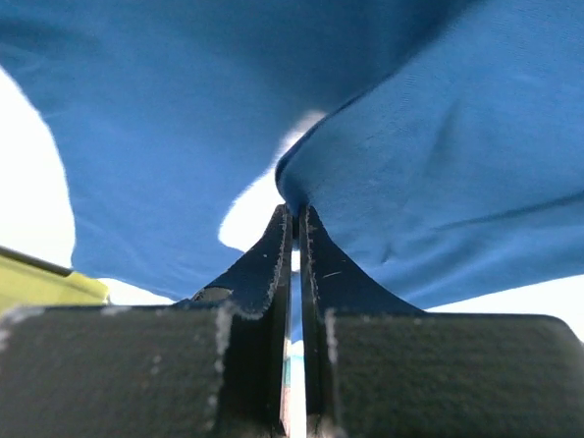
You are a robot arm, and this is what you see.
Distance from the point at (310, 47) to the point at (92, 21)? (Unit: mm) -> ~90 mm
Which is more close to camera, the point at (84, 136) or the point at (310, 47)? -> the point at (310, 47)
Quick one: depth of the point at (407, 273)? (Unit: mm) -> ~289 mm
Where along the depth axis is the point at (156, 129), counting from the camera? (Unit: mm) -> ~202 mm
